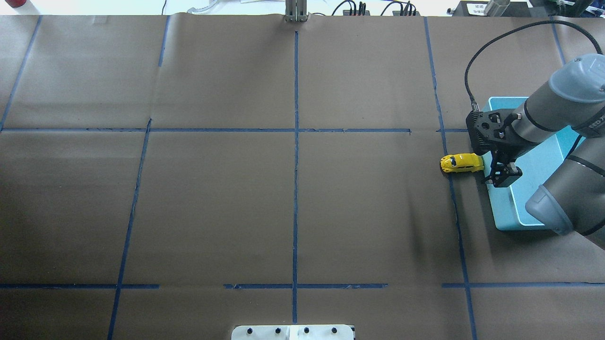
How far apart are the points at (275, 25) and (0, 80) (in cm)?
80.0
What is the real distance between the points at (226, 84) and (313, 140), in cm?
30.6
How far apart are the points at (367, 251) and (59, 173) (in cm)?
80.2
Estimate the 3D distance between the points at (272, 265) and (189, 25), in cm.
76.4
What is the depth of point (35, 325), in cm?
71.6
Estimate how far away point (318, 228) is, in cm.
80.4
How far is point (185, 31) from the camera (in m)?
1.006
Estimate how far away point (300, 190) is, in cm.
83.8
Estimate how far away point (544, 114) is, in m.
0.531
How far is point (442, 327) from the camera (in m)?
0.730
